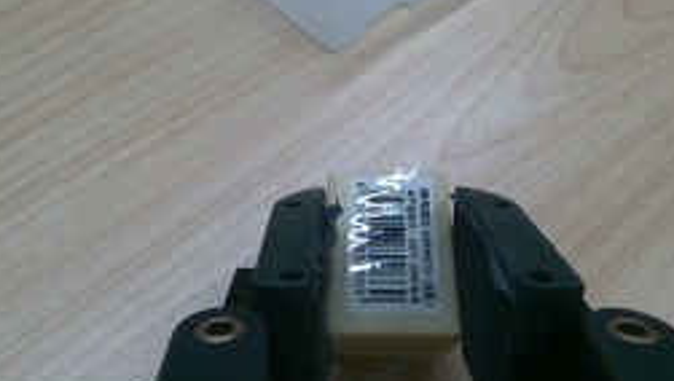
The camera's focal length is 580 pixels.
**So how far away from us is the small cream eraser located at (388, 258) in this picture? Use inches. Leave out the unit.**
3.7

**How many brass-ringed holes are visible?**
Two

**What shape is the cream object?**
Rectangular block

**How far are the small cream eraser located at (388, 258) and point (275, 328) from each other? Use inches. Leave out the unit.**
1.0

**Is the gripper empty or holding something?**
Holding something

